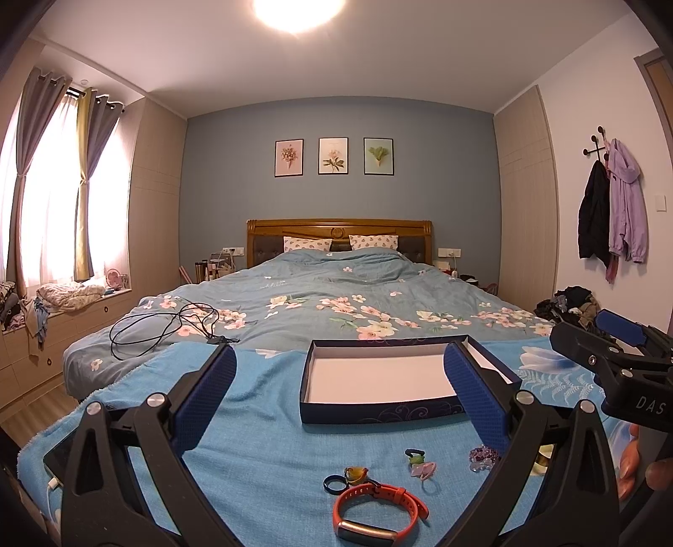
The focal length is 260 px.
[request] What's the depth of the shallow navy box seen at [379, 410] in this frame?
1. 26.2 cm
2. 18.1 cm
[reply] 1
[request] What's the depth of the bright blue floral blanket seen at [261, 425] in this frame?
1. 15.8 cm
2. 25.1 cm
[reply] 2
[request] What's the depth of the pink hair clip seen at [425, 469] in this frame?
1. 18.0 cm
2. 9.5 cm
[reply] 1
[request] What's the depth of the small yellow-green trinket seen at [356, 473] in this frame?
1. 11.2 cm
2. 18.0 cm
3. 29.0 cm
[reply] 2
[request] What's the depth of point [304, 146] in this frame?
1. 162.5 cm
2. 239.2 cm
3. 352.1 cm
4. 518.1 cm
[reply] 2
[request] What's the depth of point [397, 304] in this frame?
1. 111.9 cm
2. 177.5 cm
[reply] 1
